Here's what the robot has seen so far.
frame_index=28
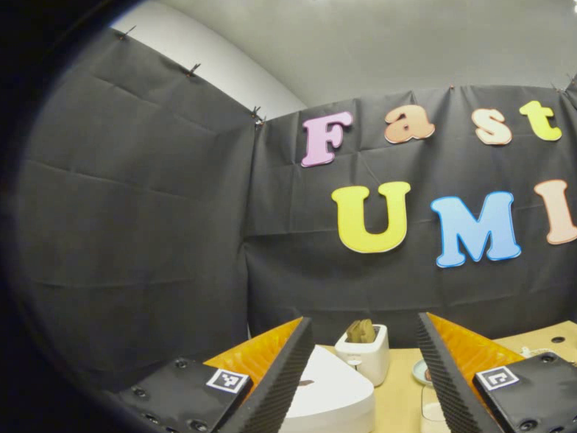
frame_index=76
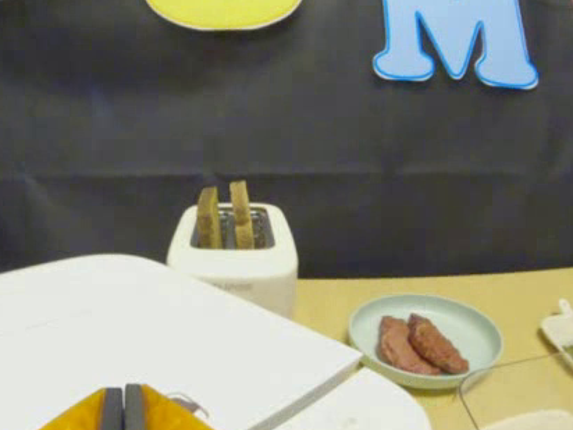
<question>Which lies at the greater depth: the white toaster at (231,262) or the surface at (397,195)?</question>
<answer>surface at (397,195)</answer>
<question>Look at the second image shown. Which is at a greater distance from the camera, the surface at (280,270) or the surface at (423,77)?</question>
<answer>surface at (423,77)</answer>
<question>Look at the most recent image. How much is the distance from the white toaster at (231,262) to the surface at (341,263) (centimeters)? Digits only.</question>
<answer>41.7</answer>
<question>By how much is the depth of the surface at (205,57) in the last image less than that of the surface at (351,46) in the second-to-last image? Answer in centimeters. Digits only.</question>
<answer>108.9</answer>
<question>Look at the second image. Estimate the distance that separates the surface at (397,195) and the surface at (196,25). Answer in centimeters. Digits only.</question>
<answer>46.9</answer>
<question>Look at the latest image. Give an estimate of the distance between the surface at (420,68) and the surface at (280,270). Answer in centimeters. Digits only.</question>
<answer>51.6</answer>
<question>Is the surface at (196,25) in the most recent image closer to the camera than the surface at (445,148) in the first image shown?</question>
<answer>yes</answer>
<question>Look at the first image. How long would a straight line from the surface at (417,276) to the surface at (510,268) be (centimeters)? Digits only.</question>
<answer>37.8</answer>
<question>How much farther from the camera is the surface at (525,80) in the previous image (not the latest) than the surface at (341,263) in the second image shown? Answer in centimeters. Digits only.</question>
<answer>26.7</answer>
